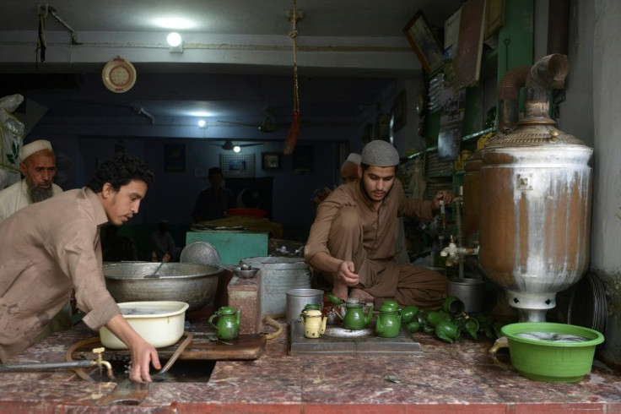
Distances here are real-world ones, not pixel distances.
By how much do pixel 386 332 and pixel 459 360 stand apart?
404 mm

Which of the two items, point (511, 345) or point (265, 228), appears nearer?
point (511, 345)

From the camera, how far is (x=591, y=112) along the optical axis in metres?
3.35

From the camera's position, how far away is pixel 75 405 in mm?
2273

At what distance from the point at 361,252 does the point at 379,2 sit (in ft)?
9.50

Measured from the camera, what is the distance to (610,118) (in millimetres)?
2910

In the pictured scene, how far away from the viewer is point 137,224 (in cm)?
1527

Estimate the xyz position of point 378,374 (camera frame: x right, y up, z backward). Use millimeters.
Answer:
(318, -783, -2678)

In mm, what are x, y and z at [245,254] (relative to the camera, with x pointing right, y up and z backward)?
(-697, -515, -6184)

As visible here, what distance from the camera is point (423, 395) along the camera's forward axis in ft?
7.86

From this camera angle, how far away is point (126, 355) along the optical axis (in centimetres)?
277

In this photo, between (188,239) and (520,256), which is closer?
(520,256)

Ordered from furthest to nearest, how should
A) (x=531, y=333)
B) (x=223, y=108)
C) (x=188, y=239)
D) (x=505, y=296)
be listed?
(x=223, y=108)
(x=188, y=239)
(x=505, y=296)
(x=531, y=333)

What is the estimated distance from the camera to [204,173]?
16281 millimetres

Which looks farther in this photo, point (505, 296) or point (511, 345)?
point (505, 296)

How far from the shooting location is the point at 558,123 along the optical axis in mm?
3736

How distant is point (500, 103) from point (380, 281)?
1.61 metres

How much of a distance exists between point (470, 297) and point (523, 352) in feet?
3.55

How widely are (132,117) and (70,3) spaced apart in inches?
296

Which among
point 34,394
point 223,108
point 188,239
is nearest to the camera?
point 34,394

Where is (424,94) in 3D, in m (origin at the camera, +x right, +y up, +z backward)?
(1.33, 1.32, -6.69)

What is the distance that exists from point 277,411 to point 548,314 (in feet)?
6.89

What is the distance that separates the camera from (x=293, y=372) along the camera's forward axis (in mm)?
2727
